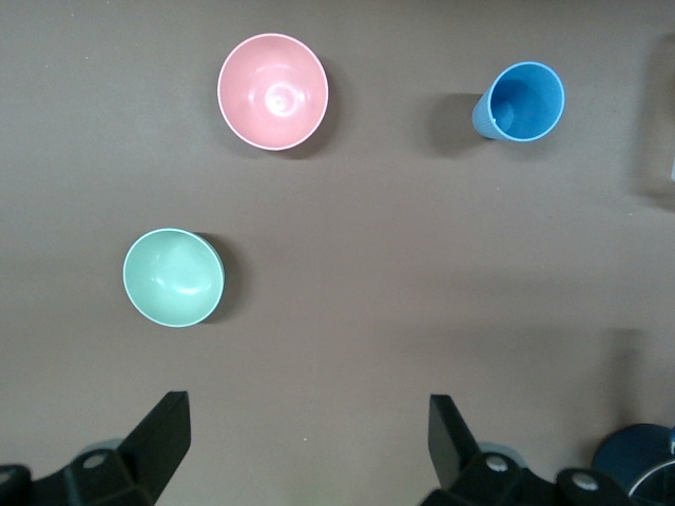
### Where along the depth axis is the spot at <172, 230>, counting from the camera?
20.9 inches.

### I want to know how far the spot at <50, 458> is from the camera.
25.8 inches.

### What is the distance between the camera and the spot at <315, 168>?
22.1 inches.

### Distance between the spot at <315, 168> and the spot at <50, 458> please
24.9 inches.

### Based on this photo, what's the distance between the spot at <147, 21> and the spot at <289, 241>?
13.7 inches.

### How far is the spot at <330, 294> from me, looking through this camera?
23.3 inches.

